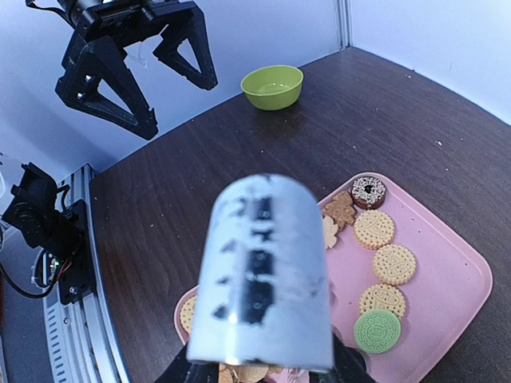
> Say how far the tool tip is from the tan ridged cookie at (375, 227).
22.8 centimeters
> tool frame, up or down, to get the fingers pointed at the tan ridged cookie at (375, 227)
down
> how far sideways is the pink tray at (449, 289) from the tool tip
right: 19.9 centimeters
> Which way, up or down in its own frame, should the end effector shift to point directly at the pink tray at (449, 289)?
down
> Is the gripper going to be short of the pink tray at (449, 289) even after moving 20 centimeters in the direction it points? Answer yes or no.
no
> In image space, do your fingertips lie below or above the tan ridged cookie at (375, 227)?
below
